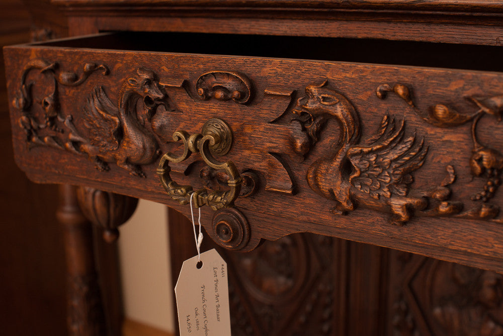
What would you say the width of the carved beast head at pixel x=320, y=108 is? Answer: about 2.1 in
How much jaw opening does the brass ring pull at pixel x=206, y=149 require? Answer: about 3.2 in
How wide does the hand have to open to take the carved wing at pixel x=386, y=161? Answer: about 3.0 in
